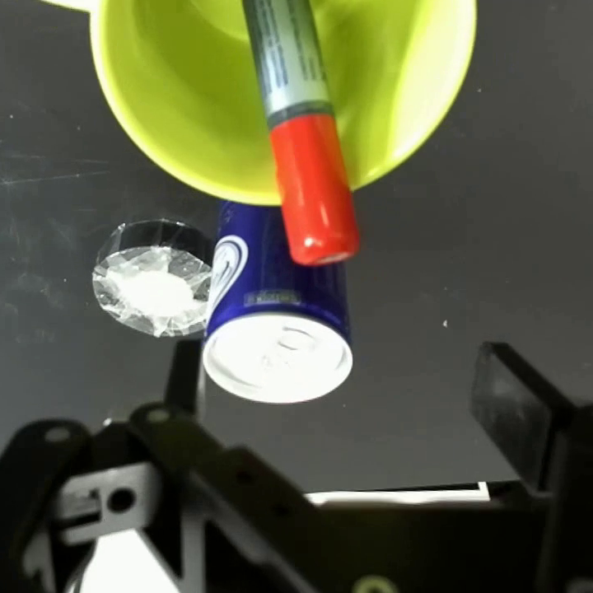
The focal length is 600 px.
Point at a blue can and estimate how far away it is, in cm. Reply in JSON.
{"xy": [278, 355], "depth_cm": 20.9}
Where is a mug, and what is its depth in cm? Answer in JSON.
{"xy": [168, 44], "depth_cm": 18.2}
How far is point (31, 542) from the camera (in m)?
0.09
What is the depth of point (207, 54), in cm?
19.7
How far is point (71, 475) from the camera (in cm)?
10.3
